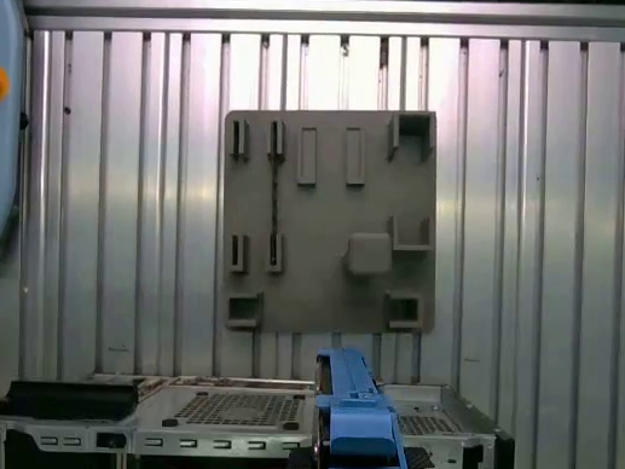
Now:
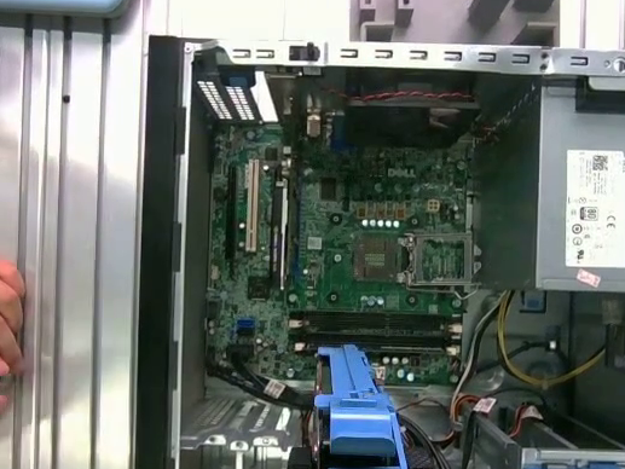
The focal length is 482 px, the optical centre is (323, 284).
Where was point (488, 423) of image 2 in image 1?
out of view
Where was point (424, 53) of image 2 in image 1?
[229, 442]
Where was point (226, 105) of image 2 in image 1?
hidden
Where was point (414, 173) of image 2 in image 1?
hidden
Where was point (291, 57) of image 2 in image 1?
[98, 444]
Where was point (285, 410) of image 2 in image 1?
out of view
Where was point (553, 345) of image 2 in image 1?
out of view
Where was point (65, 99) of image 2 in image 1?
out of view
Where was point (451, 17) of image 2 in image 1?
[325, 266]
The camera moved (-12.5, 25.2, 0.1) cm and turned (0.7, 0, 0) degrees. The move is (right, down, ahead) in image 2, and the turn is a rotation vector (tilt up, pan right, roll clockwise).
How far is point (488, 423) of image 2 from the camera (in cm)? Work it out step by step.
Match in image 1: out of view, so can't triangulate
Depth by eye ≈ 36.8 cm
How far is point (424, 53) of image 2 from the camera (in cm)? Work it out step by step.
Match in image 1: (229, 442)
Lens distortion: small
With the camera's turn undone = (229, 442) rotated by (-0.7, 0, 0) degrees = (229, 449)
Shift in y = 449 - 53 = 396 px
Pixels from centre = 449 - 284 = 165 px
Depth = (focal length * move down - pixels from centre * move ahead) / shift = (482 * 25.2 - 165 * 0.1) / 396 = (12146.4 - 16.5) / 396 = 12129.9 / 396 = 30.6 cm
